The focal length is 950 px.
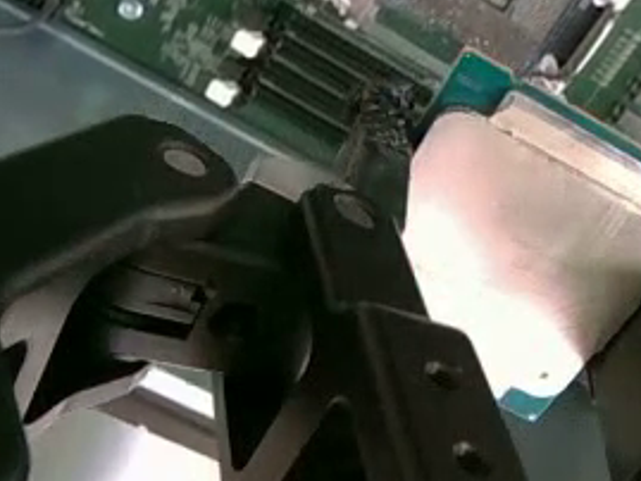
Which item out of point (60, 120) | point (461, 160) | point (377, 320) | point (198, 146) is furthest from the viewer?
point (60, 120)

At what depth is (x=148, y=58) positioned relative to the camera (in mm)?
347

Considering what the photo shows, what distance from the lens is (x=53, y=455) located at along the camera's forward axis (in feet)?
1.395

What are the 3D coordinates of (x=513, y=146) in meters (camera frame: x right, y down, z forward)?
(0.027, -0.013, 0.131)

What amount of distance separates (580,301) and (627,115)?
0.200 meters

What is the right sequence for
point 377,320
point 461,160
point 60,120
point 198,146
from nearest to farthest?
1. point 377,320
2. point 198,146
3. point 461,160
4. point 60,120

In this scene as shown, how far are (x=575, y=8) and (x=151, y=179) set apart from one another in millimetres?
244

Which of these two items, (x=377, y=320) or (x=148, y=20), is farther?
(x=148, y=20)

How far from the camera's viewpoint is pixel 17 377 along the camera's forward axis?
0.294 feet

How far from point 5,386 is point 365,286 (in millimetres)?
38

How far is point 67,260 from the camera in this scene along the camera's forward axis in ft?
0.293

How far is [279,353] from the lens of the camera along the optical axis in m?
0.105

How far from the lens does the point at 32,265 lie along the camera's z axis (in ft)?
0.282

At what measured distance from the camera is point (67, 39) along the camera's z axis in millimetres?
340

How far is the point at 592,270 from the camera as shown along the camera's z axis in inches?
5.51

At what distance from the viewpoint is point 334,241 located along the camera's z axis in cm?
10.3

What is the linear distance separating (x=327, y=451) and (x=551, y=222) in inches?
2.45

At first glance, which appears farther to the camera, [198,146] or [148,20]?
[148,20]

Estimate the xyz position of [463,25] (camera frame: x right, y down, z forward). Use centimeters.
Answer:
(4.9, -7.3, 32.1)

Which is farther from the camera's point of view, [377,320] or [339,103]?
[339,103]

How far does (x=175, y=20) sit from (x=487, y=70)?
225 mm

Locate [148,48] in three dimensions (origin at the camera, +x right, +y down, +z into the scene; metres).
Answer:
(-0.059, -0.067, 0.346)
